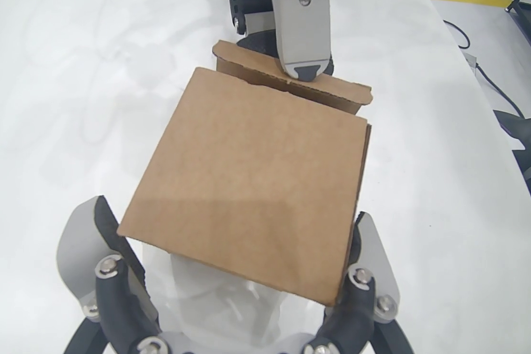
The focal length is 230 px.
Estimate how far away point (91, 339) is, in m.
0.075
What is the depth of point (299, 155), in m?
0.092
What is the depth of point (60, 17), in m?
0.215
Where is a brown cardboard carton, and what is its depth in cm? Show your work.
Location: (252, 170)
Opposite edges: (162, 136), (356, 199)
Apparent size = √((356 - 162)² + (199 - 136)²) = 204 px
Actual size ≈ 8.1 cm
Distance from the camera = focal length × actual size / apparent size = 230 × 8.1 / 204 = 9.1 cm
